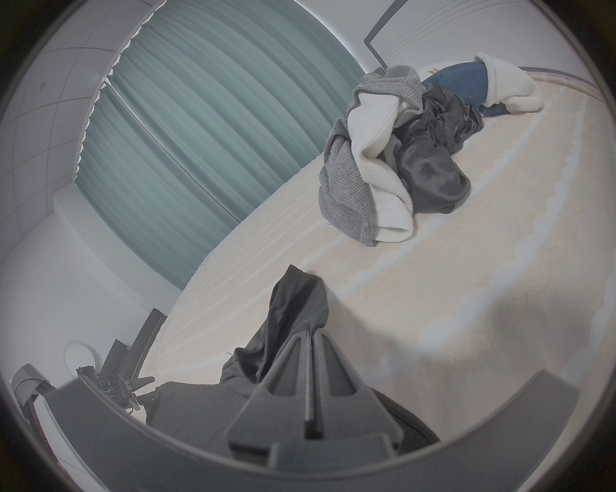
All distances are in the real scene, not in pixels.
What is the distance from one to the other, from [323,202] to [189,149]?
1659mm

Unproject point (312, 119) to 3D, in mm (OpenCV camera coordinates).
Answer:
(38, -1022, 1144)

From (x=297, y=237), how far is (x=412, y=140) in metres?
0.230

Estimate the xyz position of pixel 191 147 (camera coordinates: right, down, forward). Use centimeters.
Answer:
(-105.4, -89.8, 117.0)

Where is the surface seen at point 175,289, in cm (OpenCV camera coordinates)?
(-196.2, 63.3, 200.7)

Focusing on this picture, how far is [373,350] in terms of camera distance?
9.8 cm

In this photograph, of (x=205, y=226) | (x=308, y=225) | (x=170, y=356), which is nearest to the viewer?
(x=308, y=225)

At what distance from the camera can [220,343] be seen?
226 mm

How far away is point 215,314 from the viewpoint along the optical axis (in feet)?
1.064

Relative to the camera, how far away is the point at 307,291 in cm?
16.0

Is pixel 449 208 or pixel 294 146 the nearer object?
pixel 449 208

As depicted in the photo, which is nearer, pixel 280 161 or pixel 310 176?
pixel 310 176

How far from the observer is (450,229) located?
0.373ft

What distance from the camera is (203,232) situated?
64.75 inches

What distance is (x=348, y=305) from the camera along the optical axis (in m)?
0.137

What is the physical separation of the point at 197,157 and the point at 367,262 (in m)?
1.721

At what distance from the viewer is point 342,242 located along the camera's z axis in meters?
0.204

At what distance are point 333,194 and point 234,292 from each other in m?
0.284

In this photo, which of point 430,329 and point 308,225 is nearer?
point 430,329

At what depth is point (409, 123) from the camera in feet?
0.414

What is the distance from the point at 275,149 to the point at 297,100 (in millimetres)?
444

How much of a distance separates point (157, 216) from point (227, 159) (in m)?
1.179

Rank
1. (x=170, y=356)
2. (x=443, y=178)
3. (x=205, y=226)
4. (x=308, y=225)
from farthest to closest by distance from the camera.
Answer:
1. (x=205, y=226)
2. (x=170, y=356)
3. (x=308, y=225)
4. (x=443, y=178)
